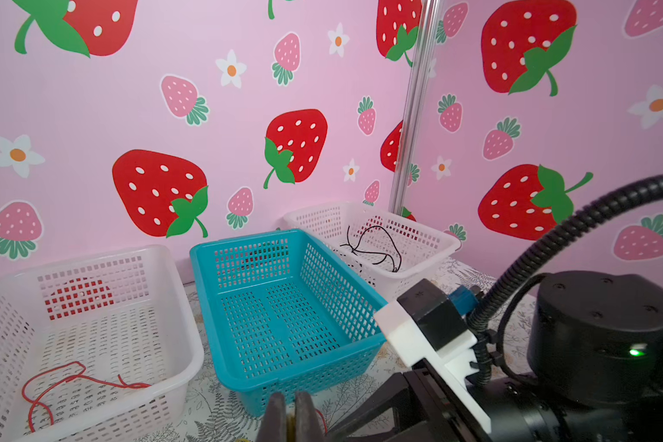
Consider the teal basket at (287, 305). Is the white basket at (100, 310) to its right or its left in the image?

left

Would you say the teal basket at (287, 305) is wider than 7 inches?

Yes

